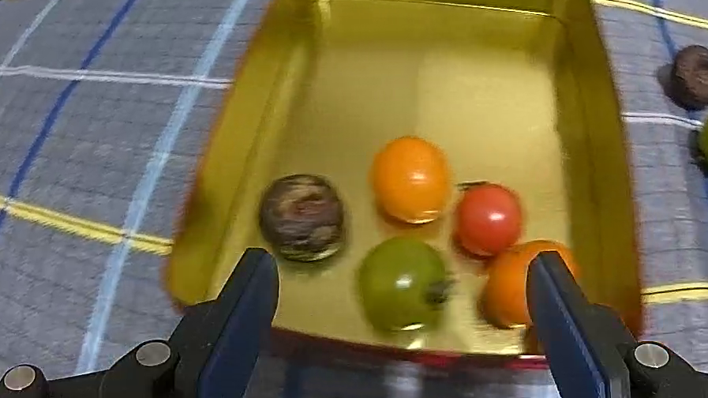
The green fruit at pixel [404, 288] is approximately 3.4 cm in width.
Side to side, the width of the orange fruit at pixel [408, 170] is about 3.4 cm.
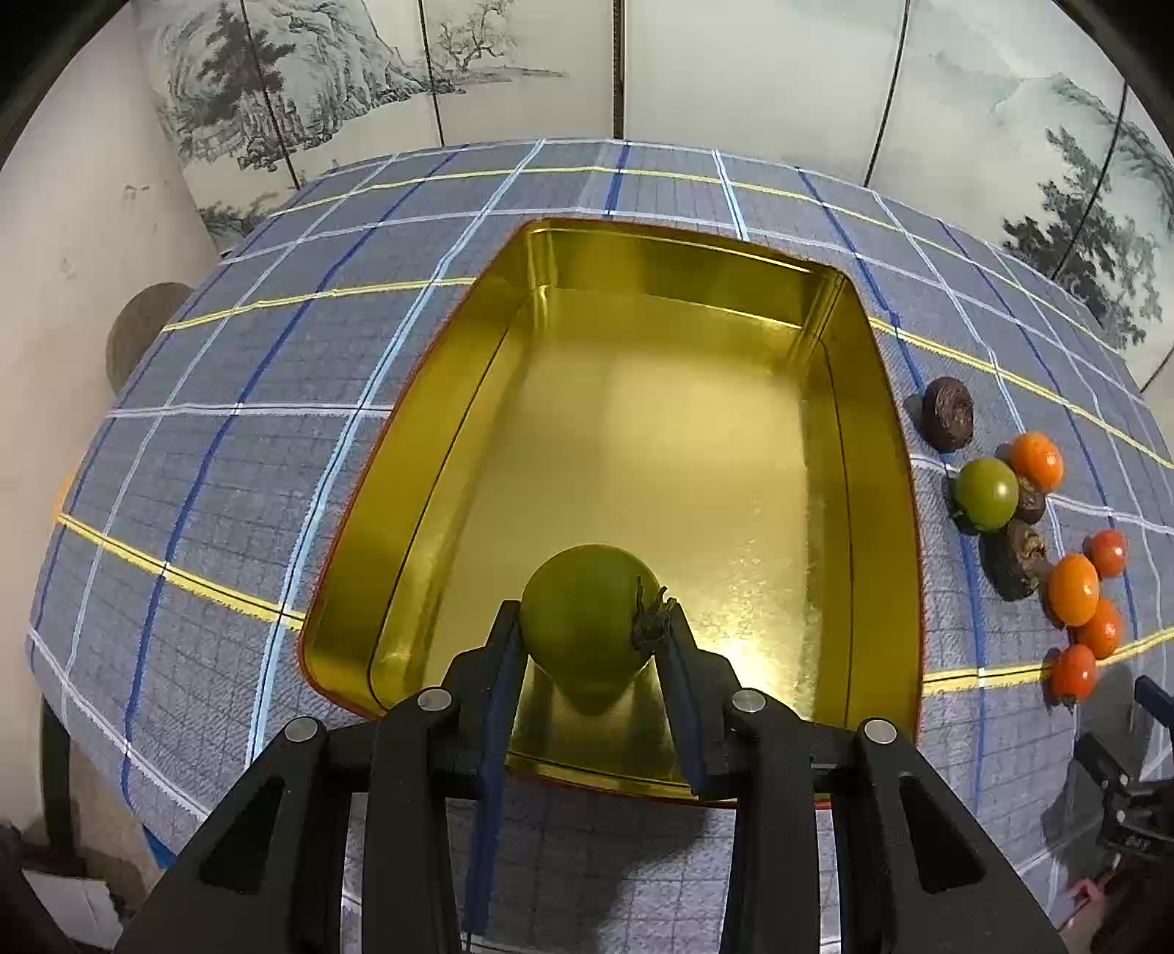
The green tomato at pixel [580, 597] is approximately 3.8 cm in width.
